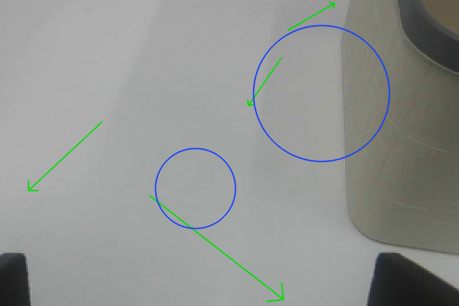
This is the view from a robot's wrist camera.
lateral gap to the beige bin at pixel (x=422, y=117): Right by 14 cm.
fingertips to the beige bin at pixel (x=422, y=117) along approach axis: 18 cm.
